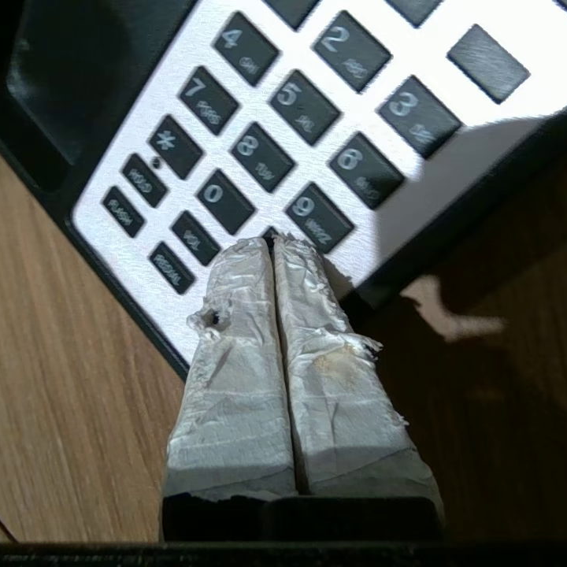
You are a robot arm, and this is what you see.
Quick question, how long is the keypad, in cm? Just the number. 1.3
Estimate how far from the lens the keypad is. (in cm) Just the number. 11.4
